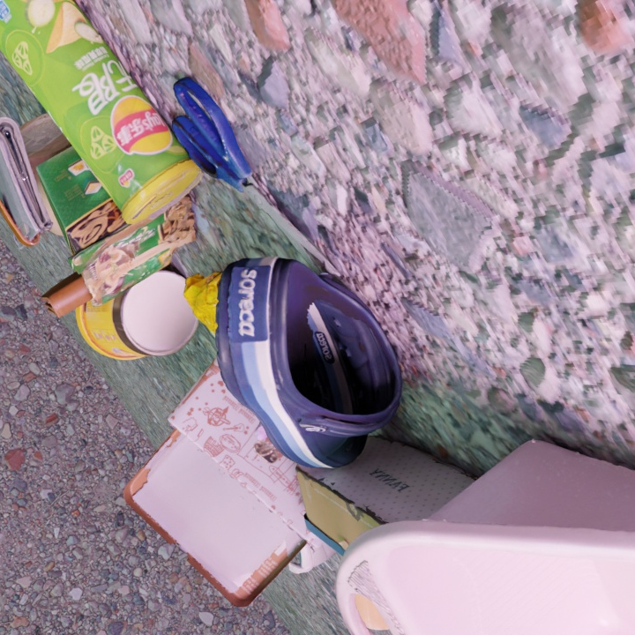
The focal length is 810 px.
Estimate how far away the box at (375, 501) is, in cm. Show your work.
Edges: (309, 529), (457, 468)
Physical span across the line of sight: about 11.5 cm
Span in the image = sqrt((457 - 309)^2 + (529 - 468)^2) = 160 px
Distance = focal length * physical span / span in the image = 810 * 11.5 / 160 = 58.2 cm
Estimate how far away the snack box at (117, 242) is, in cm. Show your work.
Edges: (68, 148), (144, 278)
Physical span across the line of sight: about 13.2 cm
Span in the image = sqrt((144 - 68)^2 + (278 - 148)^2) = 151 px
Distance = focal length * physical span / span in the image = 810 * 13.2 / 151 = 70.8 cm
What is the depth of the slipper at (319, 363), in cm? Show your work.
Edges: (303, 263), (303, 465)
Physical span across the line of sight: about 13.1 cm
Span in the image = 465 - 263 = 202 px
Distance = focal length * physical span / span in the image = 810 * 13.1 / 202 = 52.5 cm
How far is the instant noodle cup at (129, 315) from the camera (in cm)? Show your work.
Edges: (78, 329), (185, 279)
Physical span across the line of sight: about 13.2 cm
Span in the image = sqrt((185 - 78)^2 + (329 - 279)^2) = 118 px
Distance = focal length * physical span / span in the image = 810 * 13.2 / 118 = 90.6 cm
